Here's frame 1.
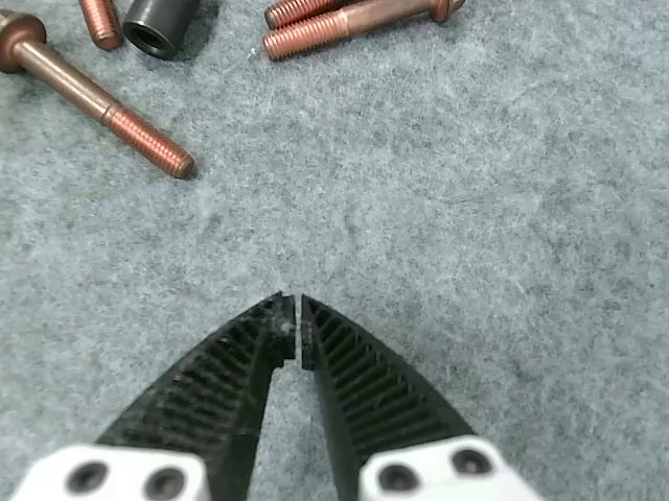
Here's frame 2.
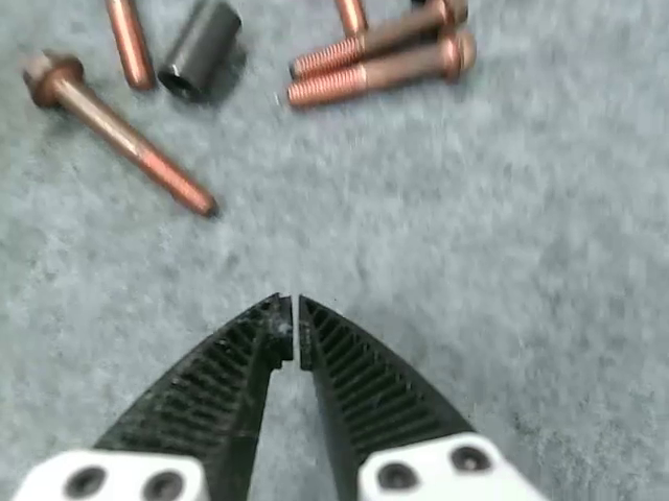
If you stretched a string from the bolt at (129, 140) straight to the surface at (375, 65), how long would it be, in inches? 3.6 inches or so.
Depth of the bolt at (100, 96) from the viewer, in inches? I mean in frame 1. Somewhere near 5.9 inches.
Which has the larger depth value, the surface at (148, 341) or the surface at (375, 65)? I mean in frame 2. The surface at (375, 65), I'd say.
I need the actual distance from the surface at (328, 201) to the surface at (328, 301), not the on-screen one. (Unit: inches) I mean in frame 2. That's roughly 1.4 inches.
